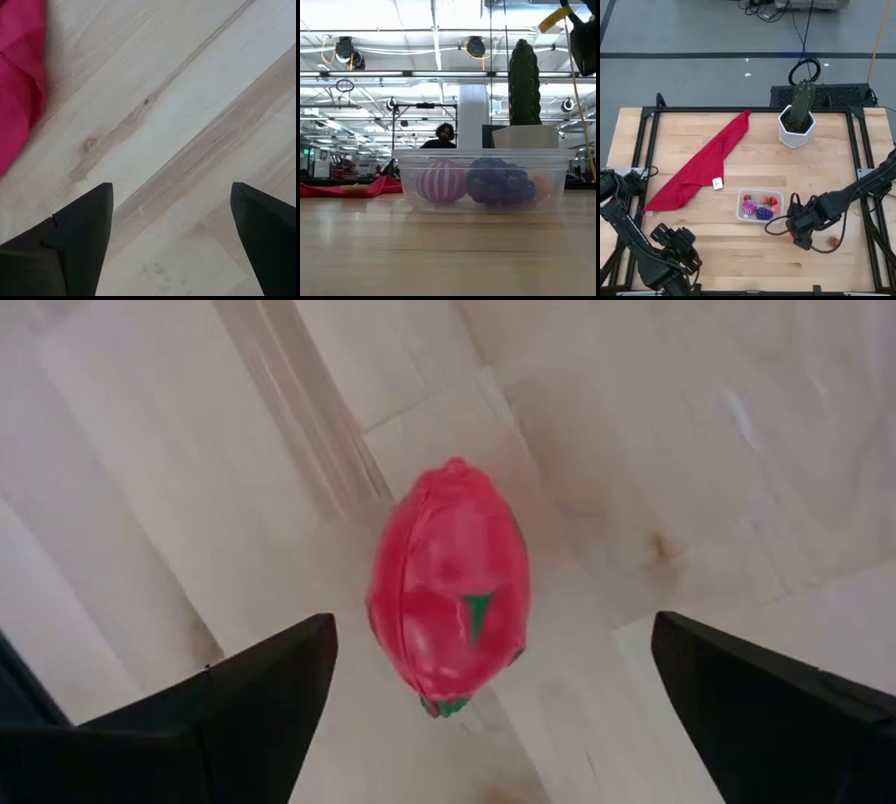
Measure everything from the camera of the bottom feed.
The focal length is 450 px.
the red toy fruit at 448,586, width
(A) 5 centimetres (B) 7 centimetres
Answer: A
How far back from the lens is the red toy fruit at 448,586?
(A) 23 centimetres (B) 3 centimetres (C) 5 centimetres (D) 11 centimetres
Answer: D
